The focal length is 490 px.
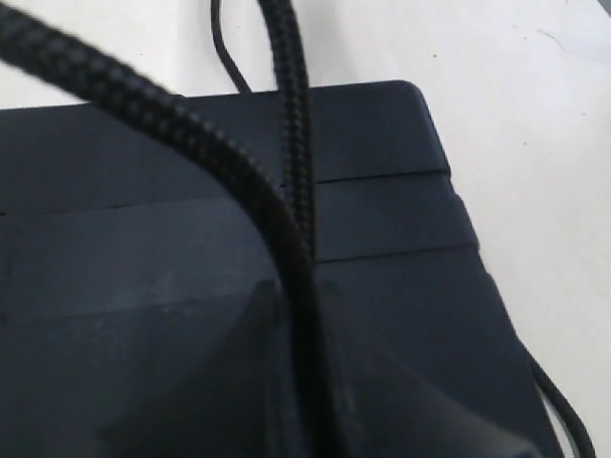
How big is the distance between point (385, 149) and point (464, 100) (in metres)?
0.134

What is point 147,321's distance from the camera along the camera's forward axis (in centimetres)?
17.5

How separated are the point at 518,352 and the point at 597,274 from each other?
4.63 inches

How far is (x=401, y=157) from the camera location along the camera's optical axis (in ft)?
0.708

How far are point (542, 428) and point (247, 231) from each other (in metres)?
0.121

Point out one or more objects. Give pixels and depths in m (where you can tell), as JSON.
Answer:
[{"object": "cord", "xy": [292, 161]}, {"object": "case", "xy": [396, 201], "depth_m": 0.204}]

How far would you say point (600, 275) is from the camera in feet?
0.860

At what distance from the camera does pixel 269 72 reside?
0.326 metres

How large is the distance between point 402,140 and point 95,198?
13.2 centimetres

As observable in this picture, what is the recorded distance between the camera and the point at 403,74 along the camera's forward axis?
0.332 m

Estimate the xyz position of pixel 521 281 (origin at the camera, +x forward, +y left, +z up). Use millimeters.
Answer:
(258, -111, -27)

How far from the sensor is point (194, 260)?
186 millimetres

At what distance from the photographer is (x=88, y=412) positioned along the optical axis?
16.0 cm

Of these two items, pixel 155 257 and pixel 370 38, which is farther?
pixel 370 38

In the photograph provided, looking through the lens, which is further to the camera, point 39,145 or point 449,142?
point 449,142

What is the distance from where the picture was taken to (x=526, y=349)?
0.786 feet

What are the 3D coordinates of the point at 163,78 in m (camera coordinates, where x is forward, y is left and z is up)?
(0.319, 0.092, 0.098)
